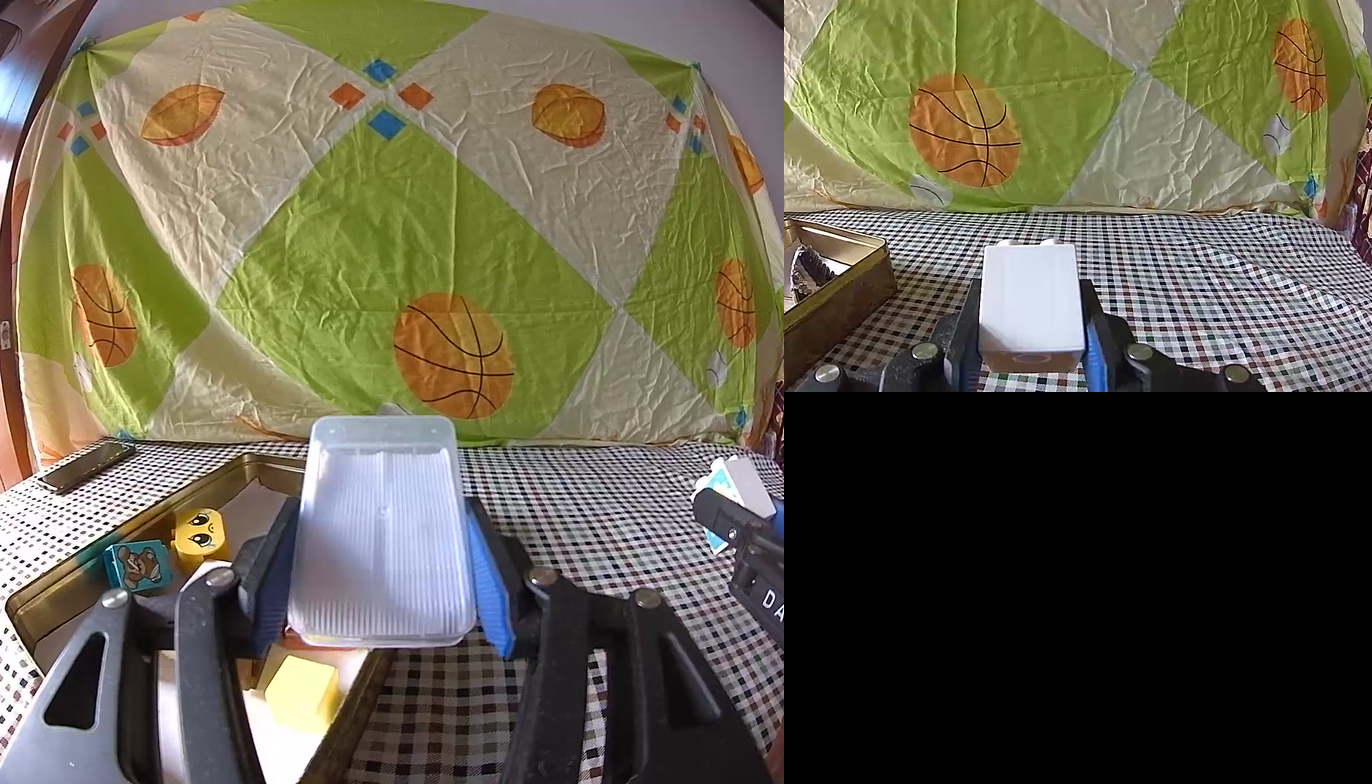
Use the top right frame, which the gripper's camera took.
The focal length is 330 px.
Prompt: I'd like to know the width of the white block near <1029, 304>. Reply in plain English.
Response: Roughly 1.2 in.

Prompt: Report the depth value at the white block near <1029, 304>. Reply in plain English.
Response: Roughly 3.8 in from the viewpoint.

